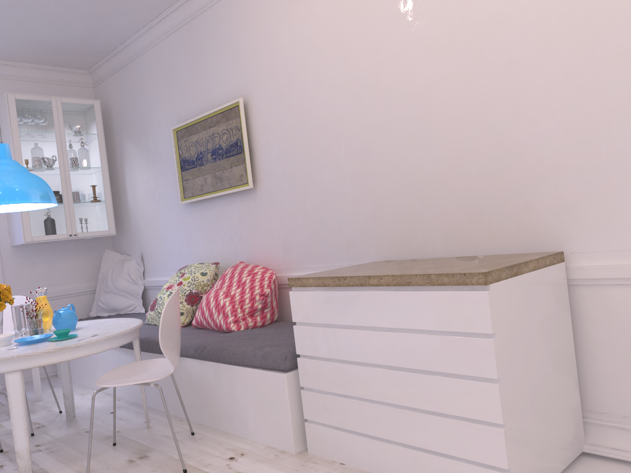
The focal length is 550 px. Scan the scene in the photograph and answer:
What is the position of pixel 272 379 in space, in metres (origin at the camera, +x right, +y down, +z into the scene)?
(-0.21, 0.70, 2.68)

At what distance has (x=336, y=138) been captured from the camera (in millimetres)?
3241

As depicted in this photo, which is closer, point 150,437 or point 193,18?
point 150,437

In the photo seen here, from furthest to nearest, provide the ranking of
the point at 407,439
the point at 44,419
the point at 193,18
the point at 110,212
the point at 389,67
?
1. the point at 110,212
2. the point at 193,18
3. the point at 44,419
4. the point at 389,67
5. the point at 407,439

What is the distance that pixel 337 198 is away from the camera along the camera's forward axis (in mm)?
3282

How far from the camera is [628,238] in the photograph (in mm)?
2161

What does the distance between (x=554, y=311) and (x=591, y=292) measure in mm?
218

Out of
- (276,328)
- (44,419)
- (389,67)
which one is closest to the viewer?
(389,67)

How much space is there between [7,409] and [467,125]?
3.80 meters

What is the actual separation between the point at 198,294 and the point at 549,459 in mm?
2592

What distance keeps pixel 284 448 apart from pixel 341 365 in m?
0.60

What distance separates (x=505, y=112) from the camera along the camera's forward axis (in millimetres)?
2479

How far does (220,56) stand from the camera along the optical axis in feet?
13.1

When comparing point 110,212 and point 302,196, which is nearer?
point 302,196

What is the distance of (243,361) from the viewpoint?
2.84m

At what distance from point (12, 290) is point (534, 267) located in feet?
15.1

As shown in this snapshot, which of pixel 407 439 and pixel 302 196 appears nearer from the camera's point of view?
pixel 407 439

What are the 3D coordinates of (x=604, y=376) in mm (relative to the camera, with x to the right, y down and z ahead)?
(1203, 583, 2273)

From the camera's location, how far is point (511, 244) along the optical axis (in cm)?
252

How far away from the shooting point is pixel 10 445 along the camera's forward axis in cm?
323

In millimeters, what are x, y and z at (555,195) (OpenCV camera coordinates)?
(1032, -176, 2349)

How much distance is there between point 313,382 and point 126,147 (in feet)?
11.7

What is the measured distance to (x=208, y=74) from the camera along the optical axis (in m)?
4.13
